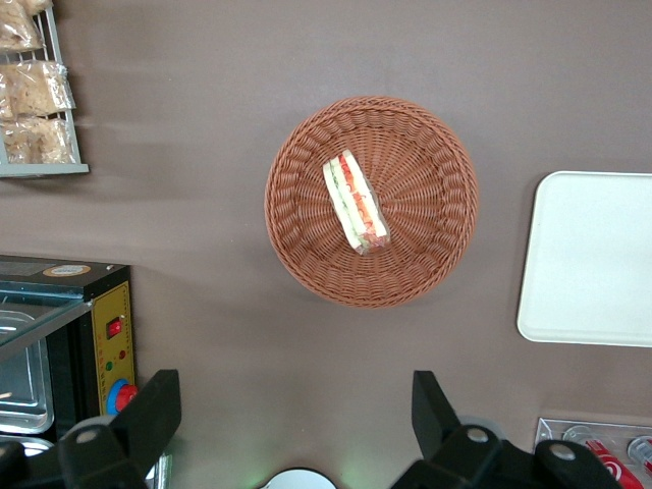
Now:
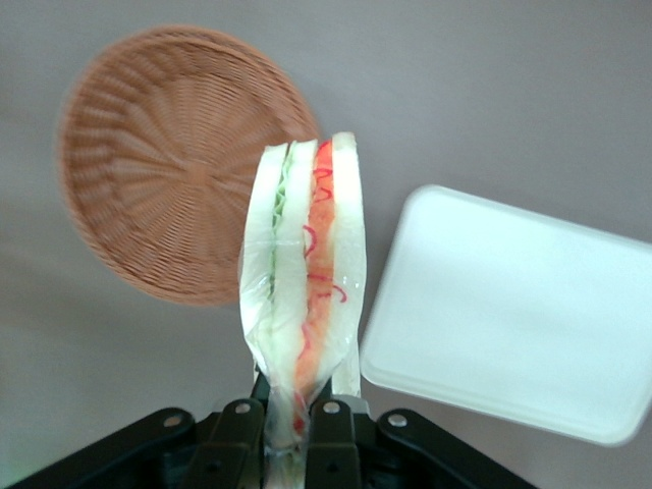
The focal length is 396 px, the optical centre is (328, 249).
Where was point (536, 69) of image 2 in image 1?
[624, 58]
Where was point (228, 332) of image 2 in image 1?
[404, 325]
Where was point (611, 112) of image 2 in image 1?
out of view
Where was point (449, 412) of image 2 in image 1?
[602, 353]
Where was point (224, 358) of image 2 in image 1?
[404, 347]
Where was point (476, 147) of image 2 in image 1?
[583, 131]
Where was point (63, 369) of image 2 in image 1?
[275, 384]
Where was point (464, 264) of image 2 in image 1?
[591, 227]
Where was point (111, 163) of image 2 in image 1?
[297, 212]
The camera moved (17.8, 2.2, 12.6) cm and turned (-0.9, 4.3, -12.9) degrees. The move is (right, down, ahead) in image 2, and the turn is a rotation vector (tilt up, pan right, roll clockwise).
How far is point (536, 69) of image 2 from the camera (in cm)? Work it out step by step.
Match in image 1: (624, 58)
Lens distortion: small
Corrected for the turn = (624, 58) rotated by (0.9, -4.3, 12.9) degrees = (615, 125)
Disparity in x = 615 - 536 = 79 px
Pixels from centre = 615 - 328 = 287 px
Depth = (focal length * move right - pixels from centre * move ahead) / disparity = (396 * 17.8 - 287 * 12.6) / 79 = (7048.8 - 3616.2) / 79 = 3432.6 / 79 = 43.5 cm
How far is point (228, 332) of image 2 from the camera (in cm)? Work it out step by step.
Match in image 1: (404, 325)
Lens distortion: small
Corrected for the turn = (404, 325) rotated by (0.9, -4.3, 12.9) degrees = (356, 329)
Disparity in x = 356 - 228 = 128 px
Pixels from centre = 356 - 328 = 28 px
Depth = (focal length * move right - pixels from centre * move ahead) / disparity = (396 * 17.8 - 28 * 12.6) / 128 = (7048.8 - 352.8) / 128 = 6696 / 128 = 52.3 cm
